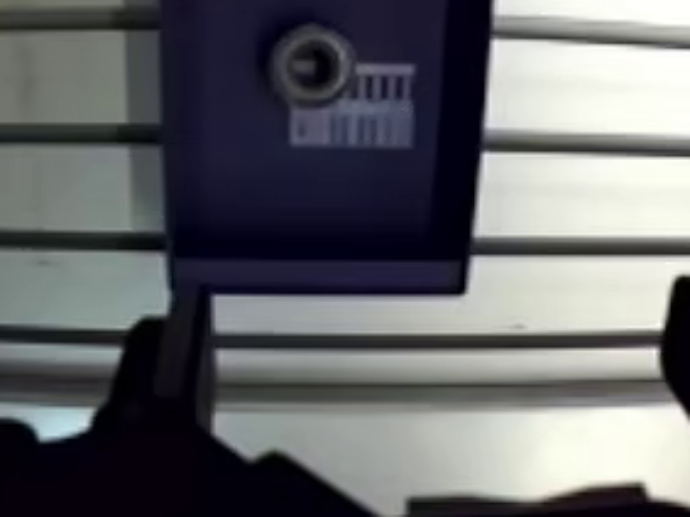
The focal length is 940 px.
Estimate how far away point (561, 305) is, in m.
0.43
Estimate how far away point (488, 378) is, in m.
0.44
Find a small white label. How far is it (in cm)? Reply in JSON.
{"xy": [368, 123], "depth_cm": 38.6}
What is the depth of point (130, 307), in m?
0.43
